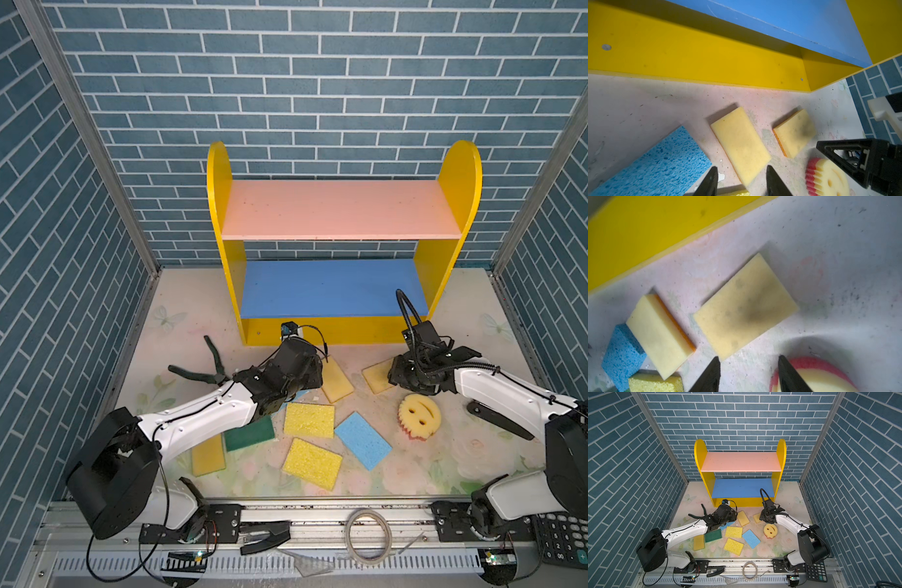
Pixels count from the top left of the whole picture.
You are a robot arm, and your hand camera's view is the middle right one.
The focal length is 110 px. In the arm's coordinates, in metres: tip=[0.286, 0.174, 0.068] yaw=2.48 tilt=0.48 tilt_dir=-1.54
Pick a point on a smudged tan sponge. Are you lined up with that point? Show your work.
Smudged tan sponge: pixel (744, 306)
Going straight down, the gripper lands at: (756, 341)
Offset right in the picture ≈ -0.014 m
Offset up in the picture ≈ 0.037 m
Picture right, in the arm's axes = (cos(yaw), sin(yaw)) = (cos(2.48), sin(2.48)) = (-0.789, 0.614)
Picture up, in the arm's axes = (-sin(yaw), cos(yaw)) = (-0.614, -0.789)
Move = offset right · picture right + offset up · picture up = -0.014 · (-0.789, 0.614) + 0.037 · (-0.614, -0.789) = (-0.012, -0.038) m
Target = tip + move = (0.286, 0.174) + (-0.012, -0.038) = (0.274, 0.136) m
Distance to move = √((-0.012)² + (-0.038)²) = 0.040 m
Lined up (within 0.02 m)? 0.040 ≥ 0.02, so no
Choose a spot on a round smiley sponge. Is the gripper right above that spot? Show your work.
Round smiley sponge: pixel (817, 379)
Going straight down, the gripper lands at: (756, 341)
Offset right in the picture ≈ 0.060 m
Offset up in the picture ≈ -0.022 m
Picture right, in the arm's axes = (cos(yaw), sin(yaw)) = (cos(2.48), sin(2.48)) = (-0.789, 0.614)
Picture up, in the arm's axes = (-sin(yaw), cos(yaw)) = (-0.614, -0.789)
Move = offset right · picture right + offset up · picture up = 0.060 · (-0.789, 0.614) + (-0.022) · (-0.614, -0.789) = (-0.034, 0.054) m
Target = tip + move = (0.286, 0.174) + (-0.034, 0.054) = (0.252, 0.228) m
Distance to move = √((-0.034)² + 0.054²) = 0.064 m
Lined up (within 0.02 m)? 0.064 ≥ 0.02, so no
